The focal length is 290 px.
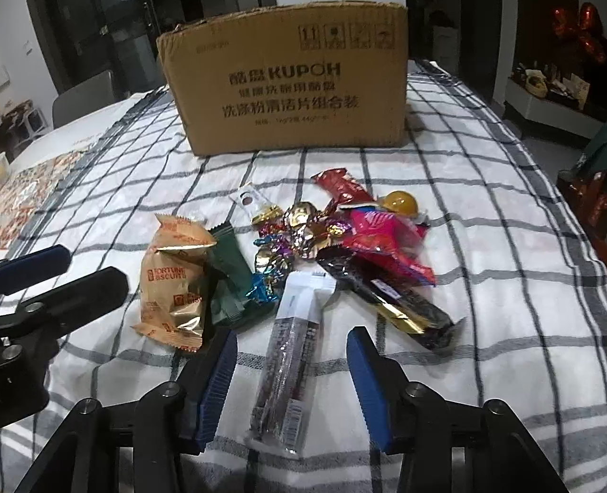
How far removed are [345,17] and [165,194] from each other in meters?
0.240

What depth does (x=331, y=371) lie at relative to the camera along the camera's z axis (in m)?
0.148

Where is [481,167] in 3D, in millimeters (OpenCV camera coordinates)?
(184, -82, 255)

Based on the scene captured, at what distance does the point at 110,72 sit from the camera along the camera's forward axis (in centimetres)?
64.5

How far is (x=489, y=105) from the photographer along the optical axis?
82.07 inches

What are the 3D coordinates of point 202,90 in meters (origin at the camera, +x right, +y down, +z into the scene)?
(-0.097, -0.153, 0.245)

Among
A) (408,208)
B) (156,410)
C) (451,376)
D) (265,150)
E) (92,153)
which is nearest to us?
(156,410)

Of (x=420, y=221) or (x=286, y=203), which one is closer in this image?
(x=420, y=221)

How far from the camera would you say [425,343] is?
0.135 meters

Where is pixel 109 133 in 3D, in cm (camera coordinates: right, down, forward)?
(-38.9, -23.4, 46.7)

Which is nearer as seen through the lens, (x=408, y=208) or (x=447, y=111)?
(x=408, y=208)

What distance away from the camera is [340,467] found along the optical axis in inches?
4.39

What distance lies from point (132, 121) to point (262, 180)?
0.422 meters

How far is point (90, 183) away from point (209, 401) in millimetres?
404

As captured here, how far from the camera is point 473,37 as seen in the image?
2041 millimetres

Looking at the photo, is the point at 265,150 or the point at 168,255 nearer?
the point at 168,255

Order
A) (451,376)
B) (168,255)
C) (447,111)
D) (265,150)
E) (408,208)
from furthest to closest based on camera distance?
(447,111) → (265,150) → (408,208) → (168,255) → (451,376)

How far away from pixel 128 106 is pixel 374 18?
674 millimetres

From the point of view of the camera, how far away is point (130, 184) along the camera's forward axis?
0.305 metres

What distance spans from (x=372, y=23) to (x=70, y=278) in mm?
354

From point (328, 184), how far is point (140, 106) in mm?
583

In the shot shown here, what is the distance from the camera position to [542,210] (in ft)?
0.681

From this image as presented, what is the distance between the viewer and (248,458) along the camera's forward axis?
11.7 cm
